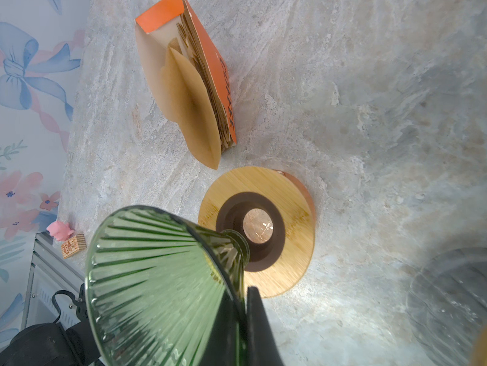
Operator: Suppose someone pokes the green ribbed dripper so it slides right in the picture; does it go toward the centre or away from the centre of the frame?
Robot: Toward the centre.
Operator: To push the green ribbed dripper off the nearer of the photo's left and right edges, which side of it do I poke, right or left?
Robot: Right.
Operator: Which of the brown paper coffee filter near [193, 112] or the green ribbed dripper has the larger y coordinate if y increases downward in the image?
Robot: The green ribbed dripper.
